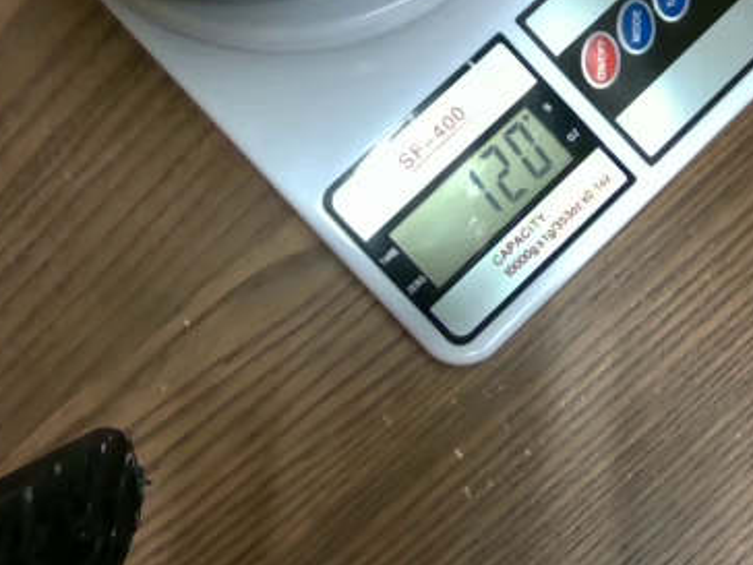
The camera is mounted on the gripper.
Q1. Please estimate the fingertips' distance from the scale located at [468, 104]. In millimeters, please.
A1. 110 mm

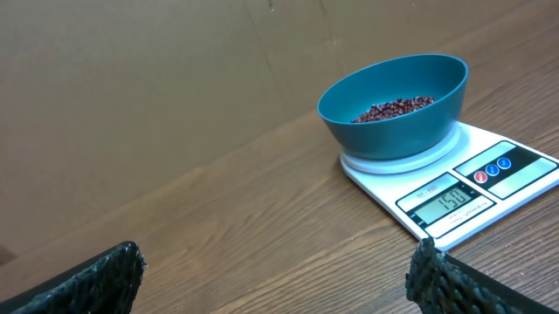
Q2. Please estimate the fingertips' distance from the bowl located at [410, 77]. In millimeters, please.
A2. 361 mm

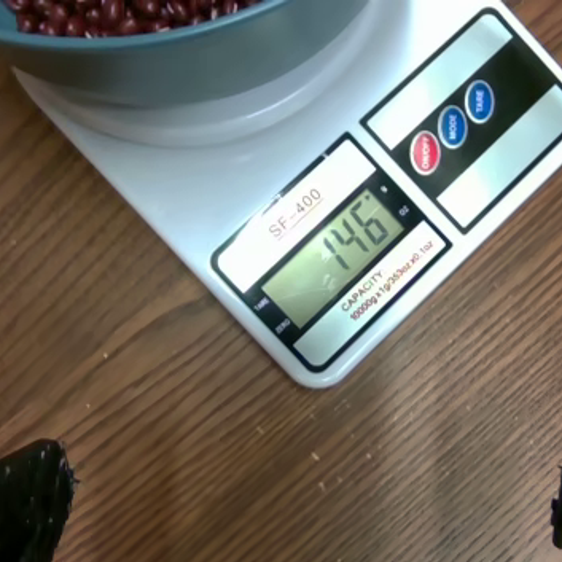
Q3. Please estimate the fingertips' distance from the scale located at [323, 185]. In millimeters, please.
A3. 110 mm

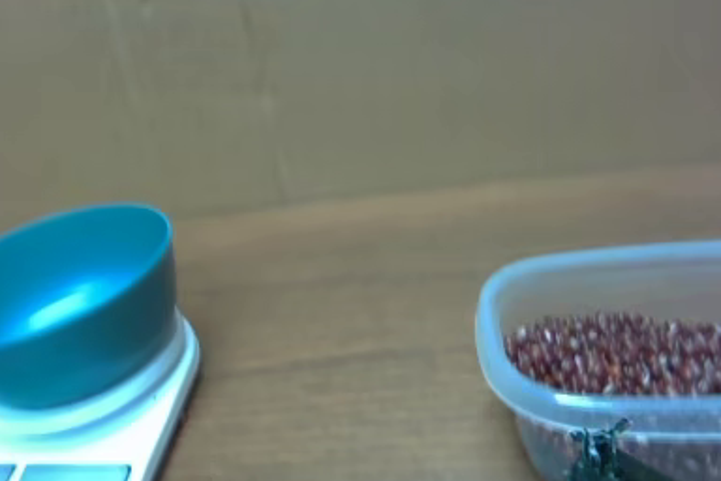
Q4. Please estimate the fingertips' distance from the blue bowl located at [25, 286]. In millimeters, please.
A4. 393 mm

